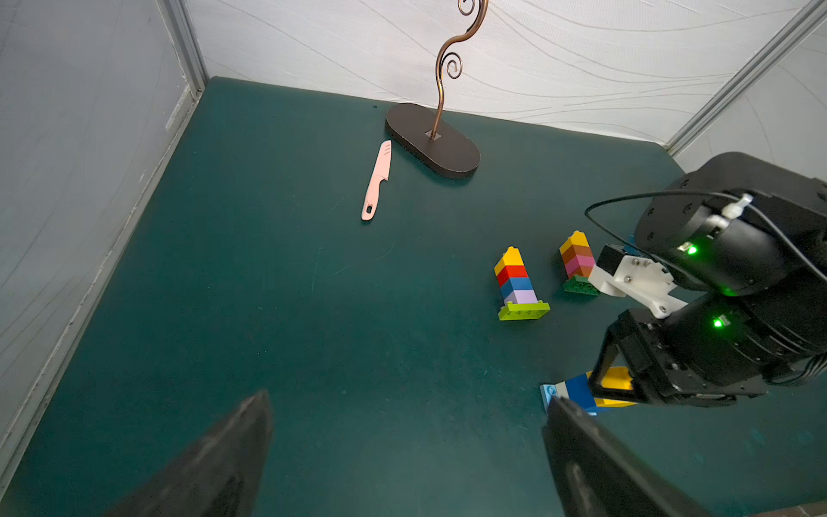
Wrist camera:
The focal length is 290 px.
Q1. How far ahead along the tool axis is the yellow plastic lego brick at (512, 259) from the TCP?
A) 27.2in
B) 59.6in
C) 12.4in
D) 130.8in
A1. C

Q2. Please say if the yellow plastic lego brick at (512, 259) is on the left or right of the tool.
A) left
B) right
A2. B

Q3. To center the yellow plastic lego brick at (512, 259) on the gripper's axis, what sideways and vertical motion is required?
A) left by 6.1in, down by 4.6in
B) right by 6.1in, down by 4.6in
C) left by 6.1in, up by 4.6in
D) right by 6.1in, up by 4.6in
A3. B

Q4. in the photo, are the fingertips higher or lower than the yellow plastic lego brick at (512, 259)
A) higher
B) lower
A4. B

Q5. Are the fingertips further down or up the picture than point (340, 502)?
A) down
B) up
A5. B

